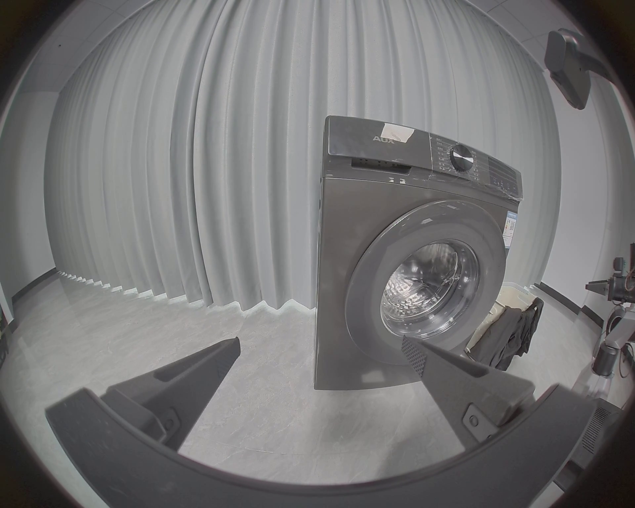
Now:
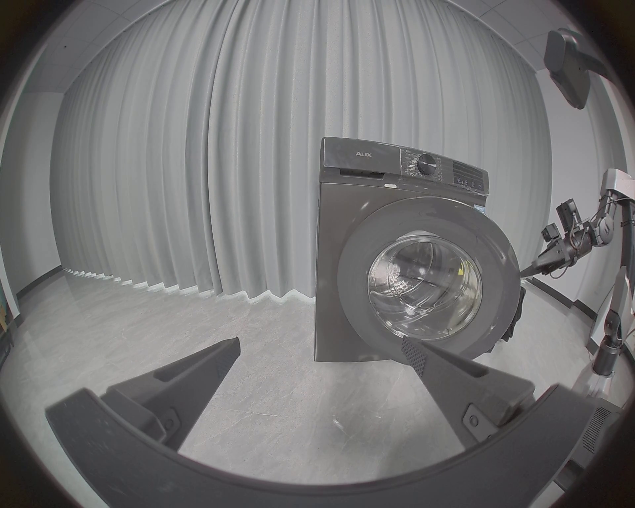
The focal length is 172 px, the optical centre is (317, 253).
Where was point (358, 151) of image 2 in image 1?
[376, 136]
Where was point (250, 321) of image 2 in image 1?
[242, 338]
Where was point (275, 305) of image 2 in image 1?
[271, 318]
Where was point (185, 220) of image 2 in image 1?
[171, 223]
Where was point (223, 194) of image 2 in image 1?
[212, 194]
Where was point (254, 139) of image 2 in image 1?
[246, 131]
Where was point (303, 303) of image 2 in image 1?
[302, 316]
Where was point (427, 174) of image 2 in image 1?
[462, 171]
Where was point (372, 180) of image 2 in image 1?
[393, 175]
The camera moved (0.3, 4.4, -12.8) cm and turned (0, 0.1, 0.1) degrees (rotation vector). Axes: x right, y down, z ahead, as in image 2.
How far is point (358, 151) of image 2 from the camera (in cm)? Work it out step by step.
Match in image 1: (376, 136)
Lens distortion: too large to triangulate
Depth ~ 40.9 cm
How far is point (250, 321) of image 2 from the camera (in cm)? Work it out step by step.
Match in image 1: (242, 338)
Lens distortion: too large to triangulate
Depth ~ 91.7 cm
